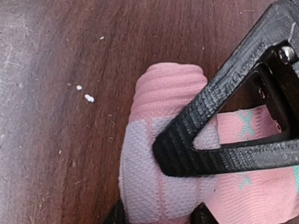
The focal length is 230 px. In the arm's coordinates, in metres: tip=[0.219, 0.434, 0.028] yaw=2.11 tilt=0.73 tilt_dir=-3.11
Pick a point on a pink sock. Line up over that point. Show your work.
Pink sock: pixel (159, 185)
Where the gripper would land: (159, 211)
Error right in the image ≈ -0.008 m
Error up in the image ≈ 0.016 m
Image right, in the arm's axes = (cos(yaw), sin(yaw)) = (cos(2.11), sin(2.11)) = (-0.513, 0.858)
Image up, in the arm's axes = (-sin(yaw), cos(yaw)) = (-0.858, -0.513)
Move = error right × image right + error up × image up = -0.008 × (-0.513, 0.858) + 0.016 × (-0.858, -0.513) = (-0.010, -0.015) m
Goal = tip + move = (0.219, 0.434) + (-0.010, -0.015) = (0.209, 0.419) m
Length of the move = √((-0.010)² + (-0.015)²) = 0.018 m
Lined up to begin with (within 0.02 m)? 0.018 < 0.02, so yes
